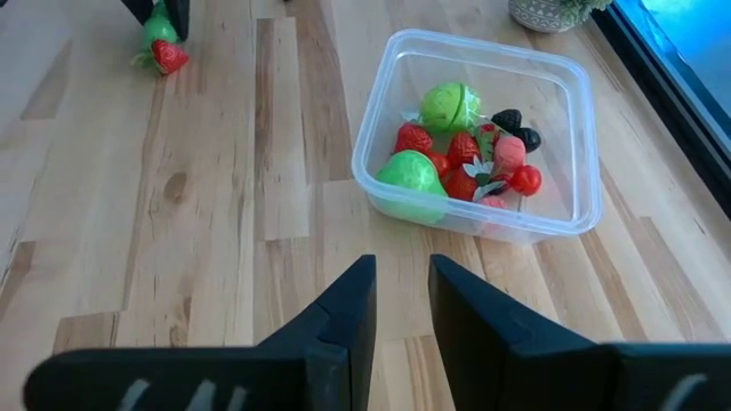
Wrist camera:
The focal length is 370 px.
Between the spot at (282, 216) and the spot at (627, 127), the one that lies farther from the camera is the spot at (627, 127).
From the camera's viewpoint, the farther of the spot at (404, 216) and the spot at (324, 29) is the spot at (324, 29).
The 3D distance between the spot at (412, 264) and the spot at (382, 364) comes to 7.6 centimeters.
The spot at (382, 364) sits 25.0 centimeters from the camera.
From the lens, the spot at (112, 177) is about 30.2 centimeters away.
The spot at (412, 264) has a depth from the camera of 28.6 centimeters.
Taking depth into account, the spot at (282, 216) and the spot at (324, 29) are 23.0 centimeters apart.
